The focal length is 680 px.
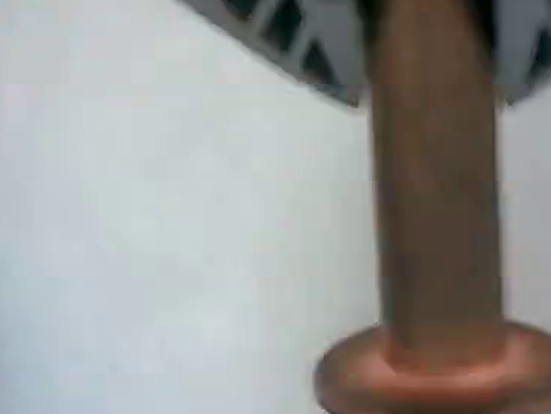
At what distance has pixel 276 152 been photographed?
145 millimetres

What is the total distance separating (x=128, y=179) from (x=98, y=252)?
0.02 m

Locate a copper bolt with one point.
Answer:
(440, 274)

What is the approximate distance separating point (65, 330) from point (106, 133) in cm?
4.8

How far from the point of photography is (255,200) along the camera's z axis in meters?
0.15

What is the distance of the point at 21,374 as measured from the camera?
160 millimetres

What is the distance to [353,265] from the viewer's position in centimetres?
14.9

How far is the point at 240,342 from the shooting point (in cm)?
15.5

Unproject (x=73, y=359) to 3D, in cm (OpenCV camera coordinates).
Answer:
(-4.8, 3.6, 15.8)

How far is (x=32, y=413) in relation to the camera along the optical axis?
0.16 m

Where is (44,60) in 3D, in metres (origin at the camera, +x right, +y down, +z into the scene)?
(-0.049, -0.031, 0.144)

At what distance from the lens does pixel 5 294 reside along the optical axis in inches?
6.15

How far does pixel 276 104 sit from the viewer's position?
14.3 centimetres

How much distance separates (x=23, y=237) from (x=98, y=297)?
22 mm

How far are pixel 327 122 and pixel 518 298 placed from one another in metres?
0.06
